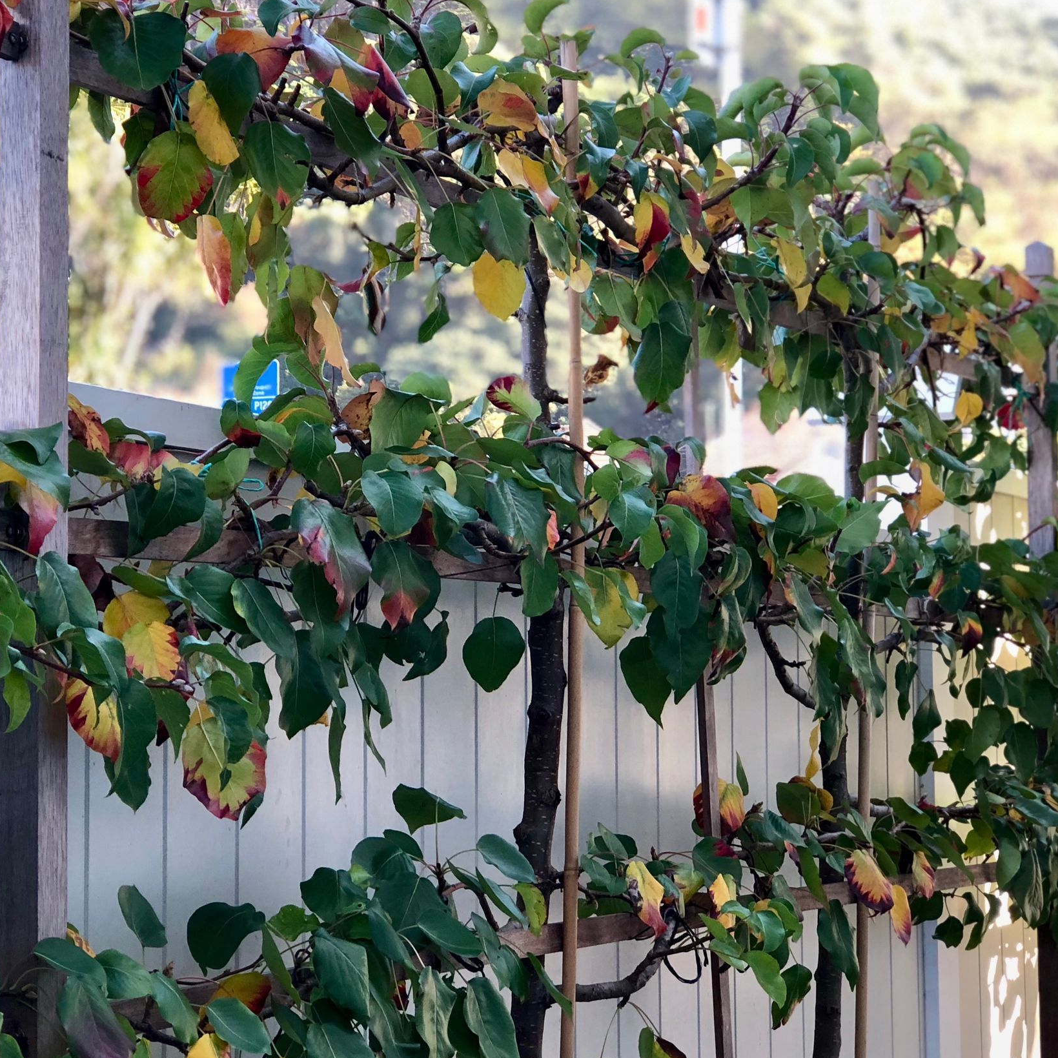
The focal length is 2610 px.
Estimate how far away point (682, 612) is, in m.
2.092
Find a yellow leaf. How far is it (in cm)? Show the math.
Location: (219, 767)
Endpoints: (191, 713), (243, 806)
Span in pixels = √((243 - 191)² + (806 - 713)²) = 107 px
Physical span ≈ 6.9 cm
Depth = focal length · physical span / span in pixels = 2610 · 6.9 / 107 = 168.3 cm
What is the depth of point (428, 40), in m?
2.003
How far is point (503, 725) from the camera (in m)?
2.295
